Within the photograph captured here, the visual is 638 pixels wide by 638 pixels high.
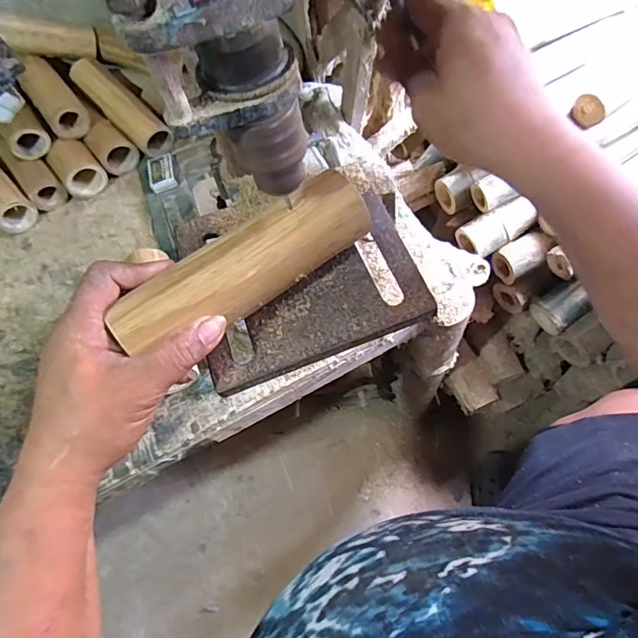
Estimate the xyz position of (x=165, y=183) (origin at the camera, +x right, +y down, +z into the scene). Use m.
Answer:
(-0.222, -0.200, 0.733)

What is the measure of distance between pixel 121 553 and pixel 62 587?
855 mm

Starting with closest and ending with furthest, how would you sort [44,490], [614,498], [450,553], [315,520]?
[44,490], [450,553], [614,498], [315,520]

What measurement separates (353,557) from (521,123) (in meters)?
0.318

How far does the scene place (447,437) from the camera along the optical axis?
1029 mm

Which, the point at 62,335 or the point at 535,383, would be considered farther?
the point at 535,383

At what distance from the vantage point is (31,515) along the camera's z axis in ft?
0.882

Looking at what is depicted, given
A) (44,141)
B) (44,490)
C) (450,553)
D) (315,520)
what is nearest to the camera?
(44,490)

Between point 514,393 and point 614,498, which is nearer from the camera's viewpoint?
point 614,498

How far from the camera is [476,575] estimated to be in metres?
0.311

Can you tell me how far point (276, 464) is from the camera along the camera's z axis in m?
1.041

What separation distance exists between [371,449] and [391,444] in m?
0.043

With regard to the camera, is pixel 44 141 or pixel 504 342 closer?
pixel 44 141

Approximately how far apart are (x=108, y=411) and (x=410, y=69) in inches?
10.95

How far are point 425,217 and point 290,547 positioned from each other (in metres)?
0.696

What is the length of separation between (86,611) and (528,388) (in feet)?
2.605

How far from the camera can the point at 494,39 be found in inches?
10.32

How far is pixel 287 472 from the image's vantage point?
3.393 feet

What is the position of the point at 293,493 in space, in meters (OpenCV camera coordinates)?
(-0.047, 0.361, 1.019)

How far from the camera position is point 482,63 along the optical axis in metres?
0.265

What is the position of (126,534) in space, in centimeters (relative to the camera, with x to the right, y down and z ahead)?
(-38.5, 43.8, 103.1)

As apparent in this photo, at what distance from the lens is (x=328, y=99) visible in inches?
28.97

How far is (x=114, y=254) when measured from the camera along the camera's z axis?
70.0cm
